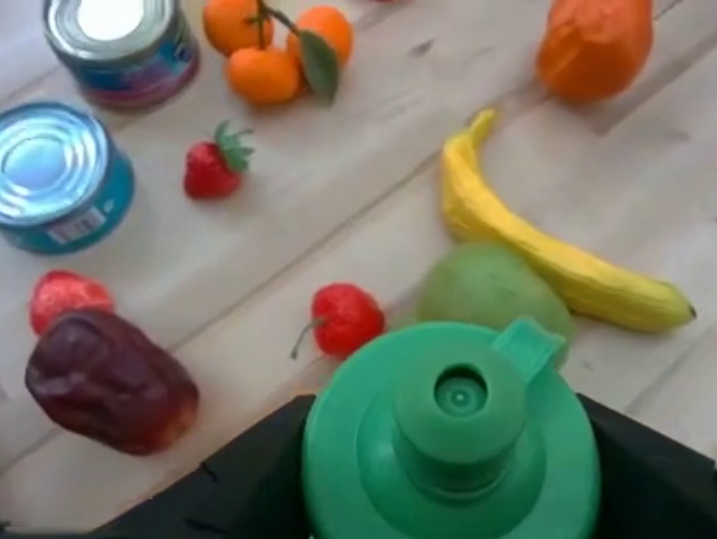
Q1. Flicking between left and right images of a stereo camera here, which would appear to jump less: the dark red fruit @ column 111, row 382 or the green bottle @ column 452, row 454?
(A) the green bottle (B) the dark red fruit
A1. (B)

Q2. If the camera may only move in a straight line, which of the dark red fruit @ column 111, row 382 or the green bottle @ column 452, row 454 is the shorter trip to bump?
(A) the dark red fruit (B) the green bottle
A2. (B)

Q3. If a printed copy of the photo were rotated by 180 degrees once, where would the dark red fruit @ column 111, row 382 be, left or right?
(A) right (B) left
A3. (A)

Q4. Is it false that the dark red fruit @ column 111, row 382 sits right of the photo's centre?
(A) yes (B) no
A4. (A)

